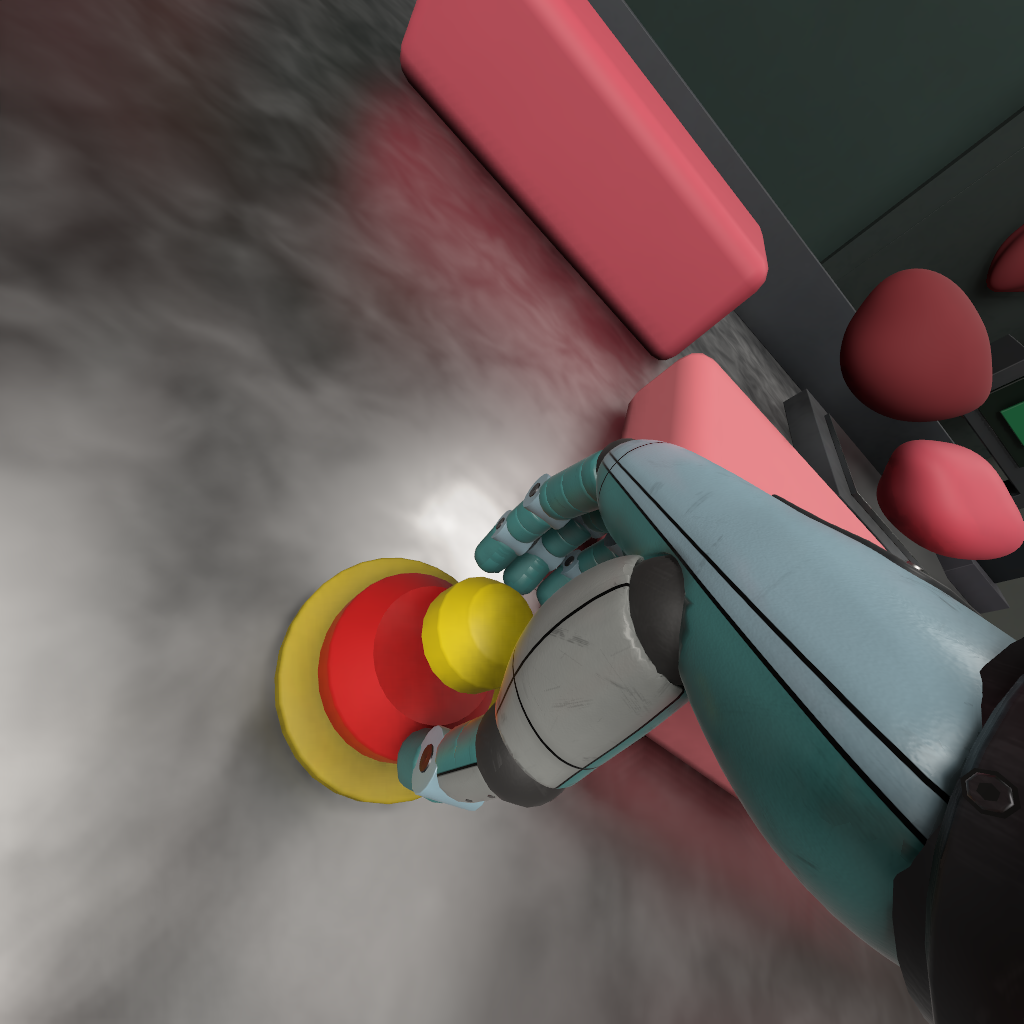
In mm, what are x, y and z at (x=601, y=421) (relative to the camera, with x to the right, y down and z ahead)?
(89, -90, 432)

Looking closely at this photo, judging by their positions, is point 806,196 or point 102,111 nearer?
point 102,111

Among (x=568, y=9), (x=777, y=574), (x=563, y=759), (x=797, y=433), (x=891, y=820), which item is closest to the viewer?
(x=891, y=820)

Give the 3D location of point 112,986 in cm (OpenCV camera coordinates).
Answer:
(-11.2, 13.4, 12.2)

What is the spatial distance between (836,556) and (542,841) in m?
0.21

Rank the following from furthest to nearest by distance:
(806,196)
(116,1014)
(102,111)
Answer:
(806,196), (102,111), (116,1014)

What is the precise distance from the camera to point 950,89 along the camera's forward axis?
74.89 inches

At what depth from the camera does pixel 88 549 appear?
15.9 centimetres

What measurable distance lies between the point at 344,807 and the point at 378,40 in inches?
29.98

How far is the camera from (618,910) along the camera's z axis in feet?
0.72

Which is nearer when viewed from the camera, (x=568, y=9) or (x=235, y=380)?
(x=235, y=380)

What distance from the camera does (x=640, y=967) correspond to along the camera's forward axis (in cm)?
21.4

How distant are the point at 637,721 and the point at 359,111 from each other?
0.56 meters

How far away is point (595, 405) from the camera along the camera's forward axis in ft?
1.44

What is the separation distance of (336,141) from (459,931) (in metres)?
0.54

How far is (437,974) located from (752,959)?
213mm

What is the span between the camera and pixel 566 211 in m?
0.51

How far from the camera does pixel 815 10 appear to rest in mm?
1874

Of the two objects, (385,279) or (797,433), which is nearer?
(385,279)

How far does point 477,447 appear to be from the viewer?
1.010 ft

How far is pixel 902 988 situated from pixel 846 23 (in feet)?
10.28

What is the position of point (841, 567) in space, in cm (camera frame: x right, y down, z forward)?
(5.0, 0.8, 6.6)

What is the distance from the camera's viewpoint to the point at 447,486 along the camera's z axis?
0.904 feet
